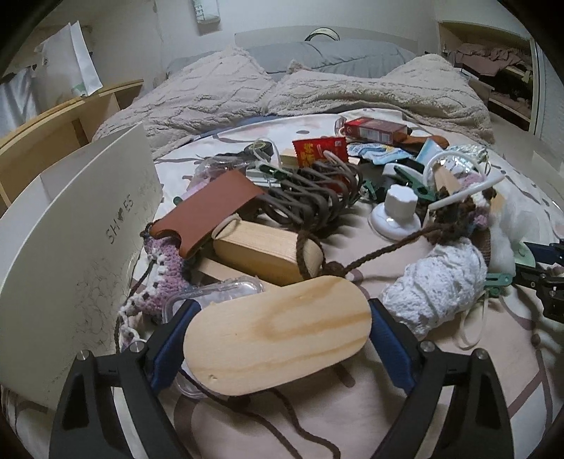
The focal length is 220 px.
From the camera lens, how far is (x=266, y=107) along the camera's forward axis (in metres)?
0.495

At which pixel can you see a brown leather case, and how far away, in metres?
(208, 212), 0.170 metres

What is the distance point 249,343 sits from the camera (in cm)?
8.3

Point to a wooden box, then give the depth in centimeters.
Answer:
[268, 251], 14.2 centimeters

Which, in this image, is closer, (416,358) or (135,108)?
(416,358)

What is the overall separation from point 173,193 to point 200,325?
0.857ft

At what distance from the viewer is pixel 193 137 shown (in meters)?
0.476

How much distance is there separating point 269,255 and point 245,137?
1.144 feet

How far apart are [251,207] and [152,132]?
412mm

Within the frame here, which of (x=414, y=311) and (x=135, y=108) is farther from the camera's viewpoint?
(x=135, y=108)

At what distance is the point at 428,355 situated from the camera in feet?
0.193

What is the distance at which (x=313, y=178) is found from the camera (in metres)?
0.196

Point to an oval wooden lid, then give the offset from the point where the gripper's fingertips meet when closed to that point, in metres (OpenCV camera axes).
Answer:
(275, 334), offset (-0.002, 0.004, -0.044)

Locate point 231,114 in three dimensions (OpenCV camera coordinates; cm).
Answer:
(-13.5, -35.6, 51.7)

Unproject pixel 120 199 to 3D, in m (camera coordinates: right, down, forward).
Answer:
(-0.156, -0.042, 0.169)

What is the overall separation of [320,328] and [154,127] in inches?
21.50

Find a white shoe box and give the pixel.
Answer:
(71, 254)

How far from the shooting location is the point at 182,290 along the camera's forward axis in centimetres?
13.9

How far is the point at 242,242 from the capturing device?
0.151m

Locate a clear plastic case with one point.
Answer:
(212,293)

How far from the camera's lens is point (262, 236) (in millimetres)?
152

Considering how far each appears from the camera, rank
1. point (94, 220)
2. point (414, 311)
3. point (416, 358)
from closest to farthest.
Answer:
point (416, 358)
point (414, 311)
point (94, 220)
